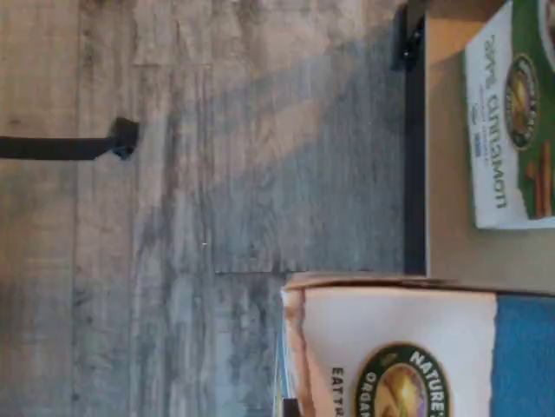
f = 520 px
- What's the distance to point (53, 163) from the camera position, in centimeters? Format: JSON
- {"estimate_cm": 44.6}
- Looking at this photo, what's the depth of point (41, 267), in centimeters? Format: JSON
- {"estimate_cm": 43.8}
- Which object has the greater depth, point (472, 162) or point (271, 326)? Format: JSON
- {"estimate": "point (271, 326)"}
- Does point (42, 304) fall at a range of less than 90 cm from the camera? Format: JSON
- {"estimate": true}
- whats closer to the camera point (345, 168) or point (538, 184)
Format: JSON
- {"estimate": "point (538, 184)"}
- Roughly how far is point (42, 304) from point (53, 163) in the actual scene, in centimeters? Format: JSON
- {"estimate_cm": 11.8}
